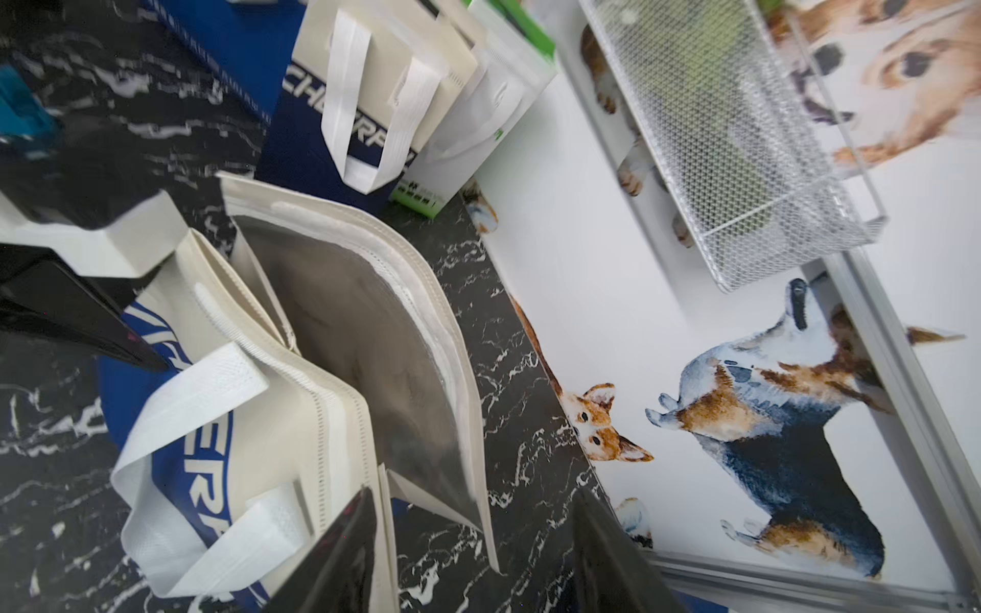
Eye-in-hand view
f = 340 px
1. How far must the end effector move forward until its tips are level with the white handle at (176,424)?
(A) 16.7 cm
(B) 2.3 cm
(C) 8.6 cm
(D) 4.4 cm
(D)
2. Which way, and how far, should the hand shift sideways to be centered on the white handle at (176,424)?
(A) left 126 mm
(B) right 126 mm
(A)
